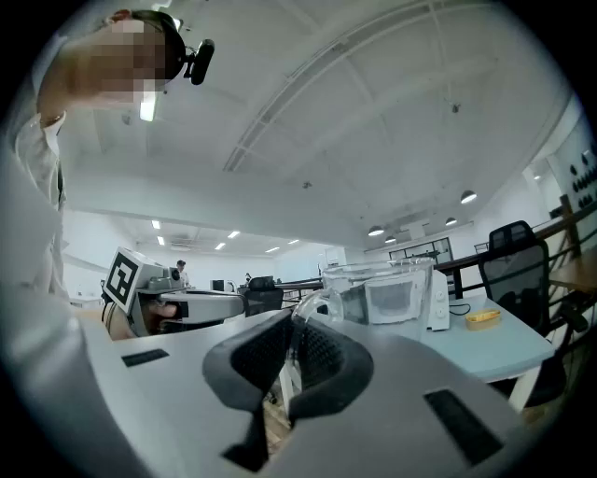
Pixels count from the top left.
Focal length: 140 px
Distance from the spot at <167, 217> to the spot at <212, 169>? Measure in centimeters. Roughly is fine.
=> About 129 centimeters apart.
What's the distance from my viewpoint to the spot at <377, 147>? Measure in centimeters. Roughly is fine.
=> Depth: 268 centimeters.
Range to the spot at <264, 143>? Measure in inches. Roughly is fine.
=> It's roughly 94 inches from the lens.
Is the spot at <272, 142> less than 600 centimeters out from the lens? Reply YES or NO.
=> YES
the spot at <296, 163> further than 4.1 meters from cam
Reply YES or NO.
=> NO
